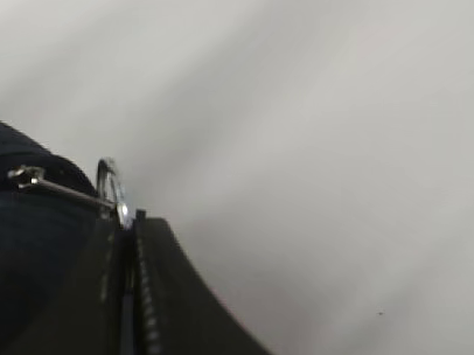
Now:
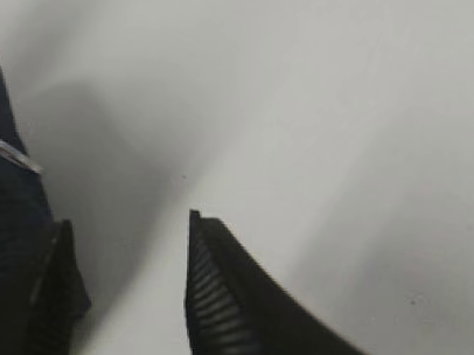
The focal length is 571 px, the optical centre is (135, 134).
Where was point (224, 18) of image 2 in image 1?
[403, 133]
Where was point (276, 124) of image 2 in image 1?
[471, 269]
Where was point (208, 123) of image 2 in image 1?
[386, 247]
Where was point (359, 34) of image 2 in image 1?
out of view
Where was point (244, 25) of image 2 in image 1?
[427, 147]
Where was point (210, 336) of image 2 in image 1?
on the gripper
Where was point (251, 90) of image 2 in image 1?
[439, 222]
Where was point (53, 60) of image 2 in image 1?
[197, 131]
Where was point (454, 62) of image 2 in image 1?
out of view
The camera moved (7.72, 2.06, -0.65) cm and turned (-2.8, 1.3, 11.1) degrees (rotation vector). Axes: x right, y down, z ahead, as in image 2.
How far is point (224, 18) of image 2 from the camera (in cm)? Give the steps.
Match in image 1: (403, 133)
Lens distortion: small
With the camera's turn undone = (403, 133) rotated by (2.8, -1.3, -11.1) degrees = (380, 55)
Parallax in x = 380 - 224 = 156 px
Pixels from centre = 380 - 135 = 245 px
Depth = (focal length * move right - pixels from centre * move ahead) / parallax = (571 * 7.72 - 245 * (-0.65)) / 156 = (4408.12 - (-159.25)) / 156 = 4567.37 / 156 = 29.3 cm
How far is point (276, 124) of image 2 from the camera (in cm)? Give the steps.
Match in image 1: (471, 269)
Lens distortion: small
With the camera's turn undone = (471, 269) rotated by (2.8, -1.3, -11.1) degrees = (468, 174)
Parallax in x = 468 - 276 = 192 px
Pixels from centre = 468 - 135 = 333 px
Depth = (focal length * move right - pixels from centre * move ahead) / parallax = (571 * 7.72 - 333 * (-0.65)) / 192 = (4408.12 - (-216.45)) / 192 = 4624.57 / 192 = 24.1 cm
